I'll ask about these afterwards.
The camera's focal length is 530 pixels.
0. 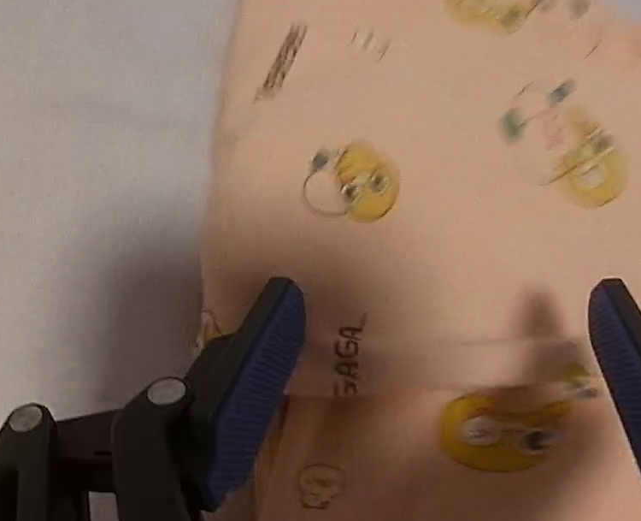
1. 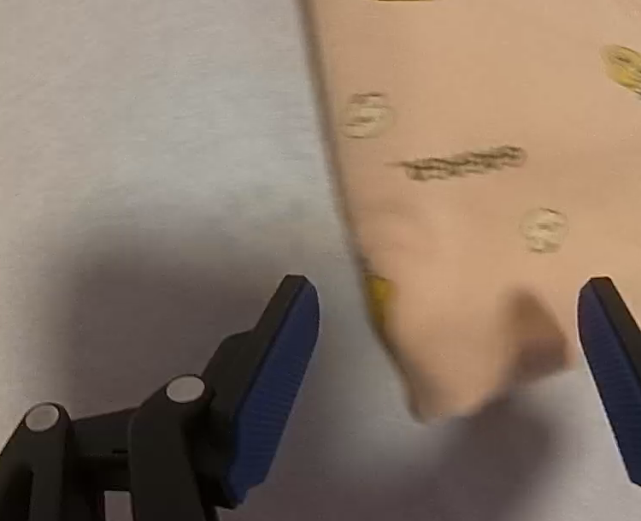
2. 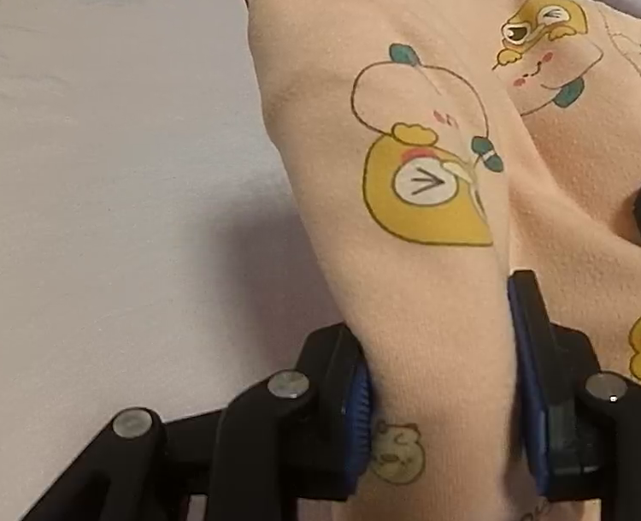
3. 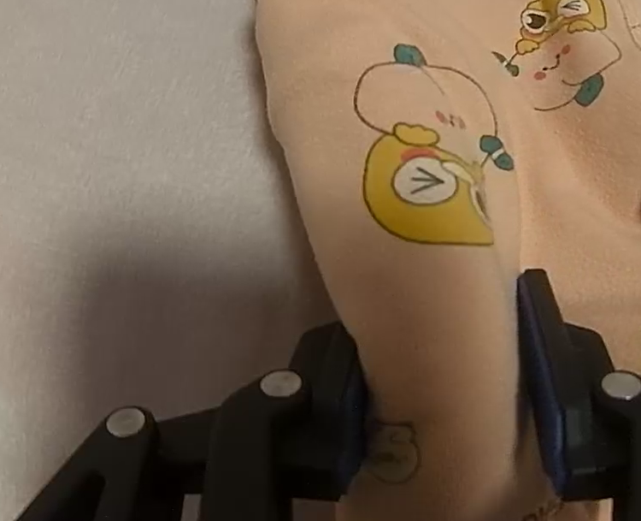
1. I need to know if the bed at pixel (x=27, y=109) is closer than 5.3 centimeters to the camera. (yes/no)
no
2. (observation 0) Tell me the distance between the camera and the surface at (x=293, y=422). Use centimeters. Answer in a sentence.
The camera is 13.9 centimeters from the surface at (x=293, y=422).
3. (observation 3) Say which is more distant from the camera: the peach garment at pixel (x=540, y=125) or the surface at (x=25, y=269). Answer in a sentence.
I think the peach garment at pixel (x=540, y=125).
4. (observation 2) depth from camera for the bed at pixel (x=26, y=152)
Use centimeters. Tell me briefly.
Around 25.9 centimeters.
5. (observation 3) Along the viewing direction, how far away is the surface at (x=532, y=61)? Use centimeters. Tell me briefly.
Somewhere near 14.7 centimeters.
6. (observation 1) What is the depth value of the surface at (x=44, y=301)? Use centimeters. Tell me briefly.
Maybe 11.9 centimeters.
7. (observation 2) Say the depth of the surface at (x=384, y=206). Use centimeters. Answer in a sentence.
I'd say 9.7 centimeters.
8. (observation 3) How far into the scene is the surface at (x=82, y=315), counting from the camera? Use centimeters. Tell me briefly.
Looks like 11.6 centimeters.
